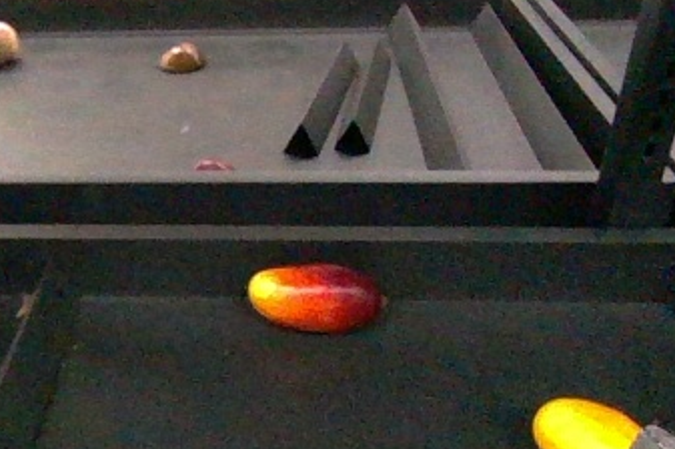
Q: If you're looking at the mango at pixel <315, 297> in the image and want to look at the small yellow fruit at pixel <585, 437> next, which way do you shift your gaze, left or right?
A: Right.
Q: If the picture were rotated 270 degrees clockwise, would the mango appear above or below the small yellow fruit at pixel <585, 437>?
A: Below.
